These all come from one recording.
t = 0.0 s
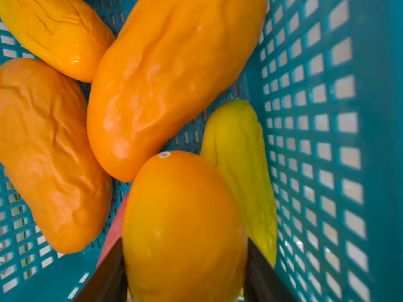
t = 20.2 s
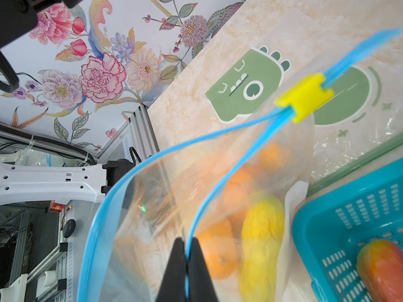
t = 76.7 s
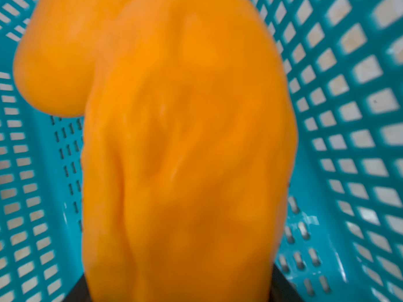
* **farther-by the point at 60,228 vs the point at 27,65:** 0.06 m
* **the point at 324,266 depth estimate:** 0.13 m
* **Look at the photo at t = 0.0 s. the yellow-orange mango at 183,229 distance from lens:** 0.07 m
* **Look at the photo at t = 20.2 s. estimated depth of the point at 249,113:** 0.42 m
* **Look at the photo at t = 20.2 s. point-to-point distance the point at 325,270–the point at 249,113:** 0.28 m
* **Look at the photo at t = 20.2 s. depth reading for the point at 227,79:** 0.48 m
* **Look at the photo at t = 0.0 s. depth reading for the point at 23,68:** 0.12 m
